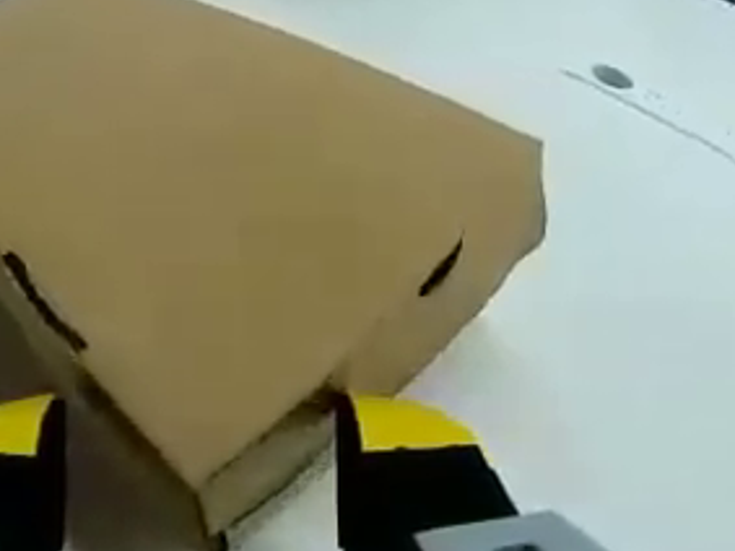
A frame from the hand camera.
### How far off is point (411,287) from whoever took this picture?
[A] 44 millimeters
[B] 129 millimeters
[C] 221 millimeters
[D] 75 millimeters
B

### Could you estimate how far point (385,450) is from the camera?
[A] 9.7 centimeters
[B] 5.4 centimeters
A

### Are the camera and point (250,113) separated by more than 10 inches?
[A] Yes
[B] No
B

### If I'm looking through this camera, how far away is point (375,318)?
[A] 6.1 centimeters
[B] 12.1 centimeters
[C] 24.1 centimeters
B

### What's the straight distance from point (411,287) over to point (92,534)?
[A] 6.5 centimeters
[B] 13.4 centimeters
B

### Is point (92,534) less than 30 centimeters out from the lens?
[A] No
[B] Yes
B

